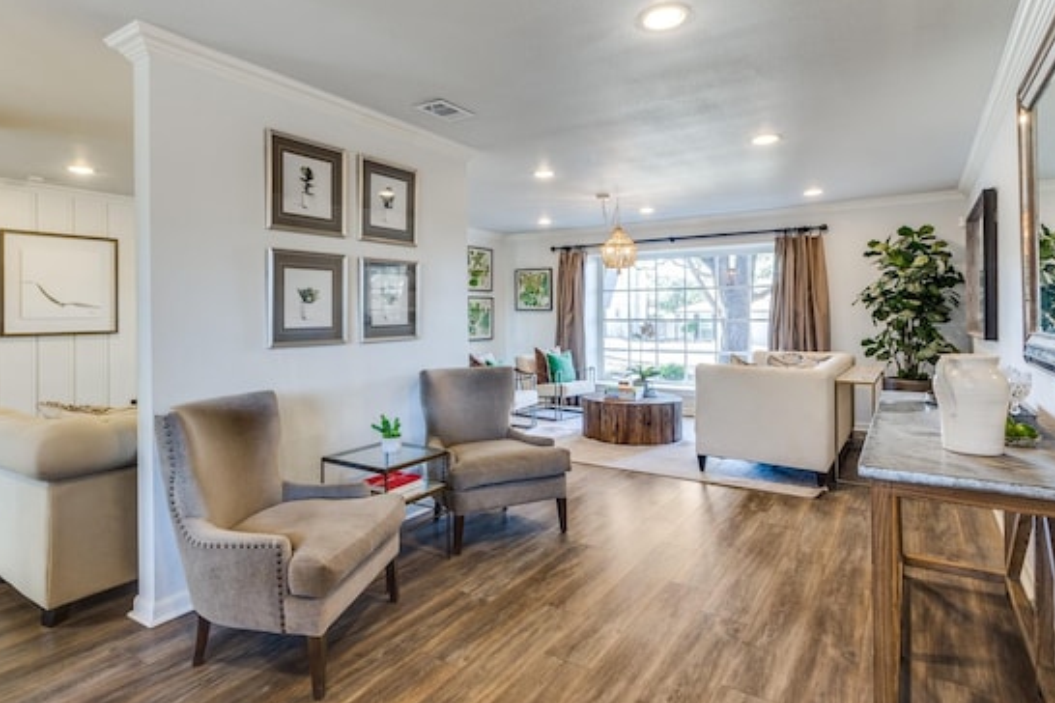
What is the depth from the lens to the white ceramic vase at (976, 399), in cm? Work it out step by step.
Edge pixels: (971, 354), (971, 455)
True size across the view ~ 29.0 cm
Apparent size = 455 - 354 = 101 px
Focal length ~ 590 px
Depth = focal length * true size / apparent size = 590 * 29.0 / 101 = 169.4 cm
